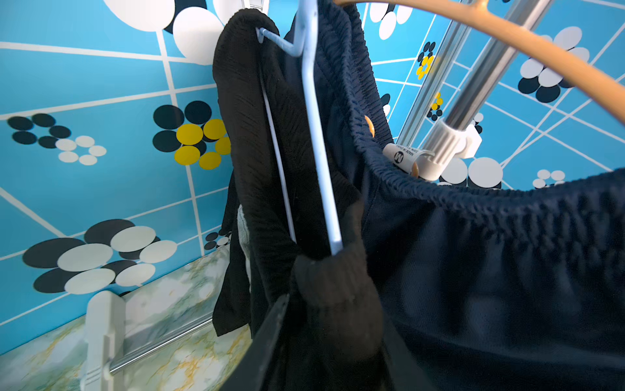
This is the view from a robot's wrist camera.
Find the real distance, not the image one, between point (168, 218) and point (167, 168).
10.2cm
Given 50cm, is point (97, 209) nearer the camera than that? Return a boolean.
true
How far does the camera sit from point (123, 169)?
28.3cm
Given point (168, 218) and point (167, 168), return the one farther from the camera.
point (168, 218)
If I drew a straight line from point (141, 371) to point (108, 308), how long would it be?
11.0cm
